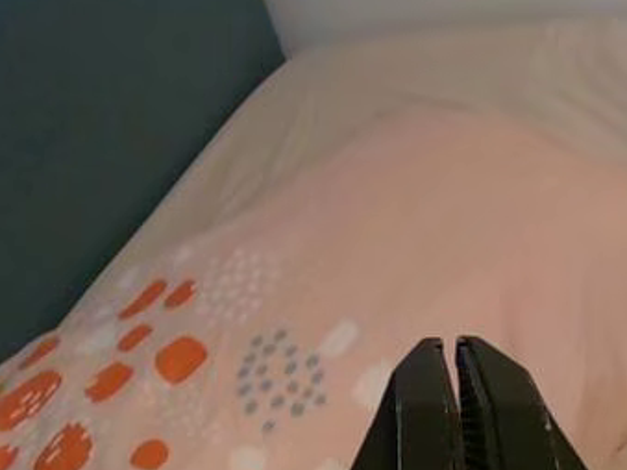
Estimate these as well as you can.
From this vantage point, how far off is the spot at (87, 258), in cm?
79.2

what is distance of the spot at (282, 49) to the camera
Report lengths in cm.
106.7

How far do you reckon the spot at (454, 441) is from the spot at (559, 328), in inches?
13.9

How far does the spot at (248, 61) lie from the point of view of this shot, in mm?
1000

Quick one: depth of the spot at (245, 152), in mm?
889

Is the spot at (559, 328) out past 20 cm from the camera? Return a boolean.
true

